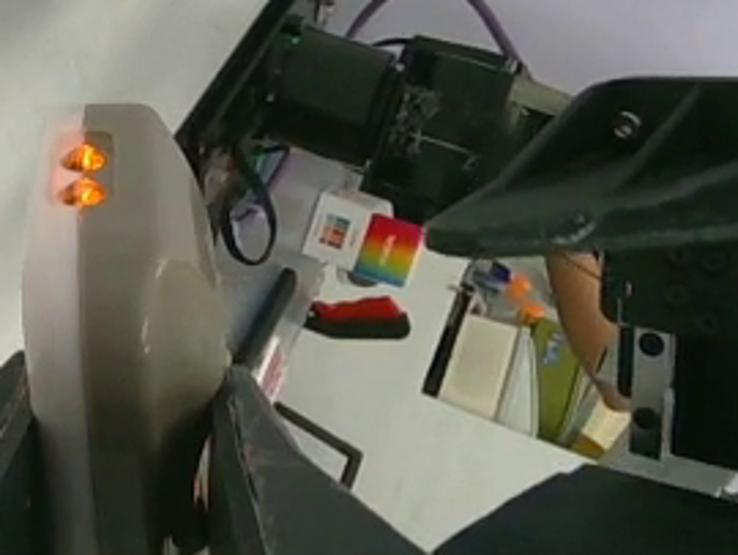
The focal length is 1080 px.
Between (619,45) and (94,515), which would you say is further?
(619,45)

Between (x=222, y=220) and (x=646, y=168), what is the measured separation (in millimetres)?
337

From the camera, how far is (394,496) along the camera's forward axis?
106.61 inches

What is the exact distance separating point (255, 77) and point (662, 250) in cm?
29.3

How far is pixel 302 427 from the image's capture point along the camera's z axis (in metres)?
2.632

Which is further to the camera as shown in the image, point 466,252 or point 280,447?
point 466,252

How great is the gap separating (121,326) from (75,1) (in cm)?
22.4

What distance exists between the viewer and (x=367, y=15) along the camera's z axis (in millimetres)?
796

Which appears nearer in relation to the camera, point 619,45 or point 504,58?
point 504,58

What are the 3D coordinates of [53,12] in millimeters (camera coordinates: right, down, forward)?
(-90, -76, 297)

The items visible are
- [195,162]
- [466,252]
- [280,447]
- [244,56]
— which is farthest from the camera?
[244,56]

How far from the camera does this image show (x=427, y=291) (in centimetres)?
315.4

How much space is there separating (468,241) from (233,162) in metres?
0.326

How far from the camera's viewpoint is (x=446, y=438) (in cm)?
287.0

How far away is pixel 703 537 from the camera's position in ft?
0.799

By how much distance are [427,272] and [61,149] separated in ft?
10.115

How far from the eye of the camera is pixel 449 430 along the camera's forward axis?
9.469ft

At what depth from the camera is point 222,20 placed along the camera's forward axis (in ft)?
1.520

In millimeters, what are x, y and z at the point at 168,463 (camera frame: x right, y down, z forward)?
(-23, 22, 123)

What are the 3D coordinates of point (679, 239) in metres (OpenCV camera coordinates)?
(0.058, -0.007, 0.218)

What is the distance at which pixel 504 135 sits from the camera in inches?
19.97

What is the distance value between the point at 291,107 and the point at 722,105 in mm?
319

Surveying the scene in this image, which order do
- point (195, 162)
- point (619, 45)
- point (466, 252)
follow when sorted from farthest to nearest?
point (619, 45) > point (195, 162) > point (466, 252)
